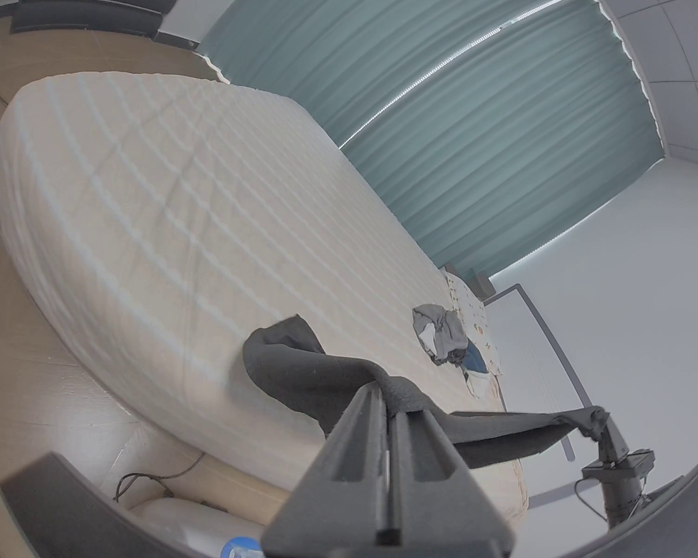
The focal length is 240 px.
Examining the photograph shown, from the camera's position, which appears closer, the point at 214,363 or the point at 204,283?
the point at 214,363

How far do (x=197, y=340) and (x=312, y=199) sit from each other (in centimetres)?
57.6

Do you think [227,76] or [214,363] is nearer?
[214,363]

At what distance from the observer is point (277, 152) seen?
74.0 centimetres

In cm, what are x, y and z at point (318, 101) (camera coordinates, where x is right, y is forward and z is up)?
(-26.3, 151.7, 129.2)

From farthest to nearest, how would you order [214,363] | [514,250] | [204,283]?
[514,250]
[204,283]
[214,363]

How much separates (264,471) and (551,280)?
76.96 inches

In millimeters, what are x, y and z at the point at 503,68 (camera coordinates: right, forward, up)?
(1024, 1079, 1472)

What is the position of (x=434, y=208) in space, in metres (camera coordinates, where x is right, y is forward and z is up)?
(0.663, 1.765, 0.559)

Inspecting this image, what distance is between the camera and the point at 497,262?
6.183 feet

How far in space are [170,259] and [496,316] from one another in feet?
6.133

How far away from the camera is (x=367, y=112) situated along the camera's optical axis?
58.73 inches

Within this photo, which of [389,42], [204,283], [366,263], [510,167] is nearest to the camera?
[204,283]

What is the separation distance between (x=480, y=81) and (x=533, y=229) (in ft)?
4.159

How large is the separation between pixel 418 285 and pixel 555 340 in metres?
0.938

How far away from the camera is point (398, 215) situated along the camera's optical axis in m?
1.864

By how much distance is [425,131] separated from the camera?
147.4cm

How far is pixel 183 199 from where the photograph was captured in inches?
15.10

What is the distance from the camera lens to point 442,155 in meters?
1.539

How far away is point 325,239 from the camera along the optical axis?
69.8cm

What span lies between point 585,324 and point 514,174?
1.198 m

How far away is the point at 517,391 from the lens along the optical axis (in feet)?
3.517

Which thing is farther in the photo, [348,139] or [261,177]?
[348,139]
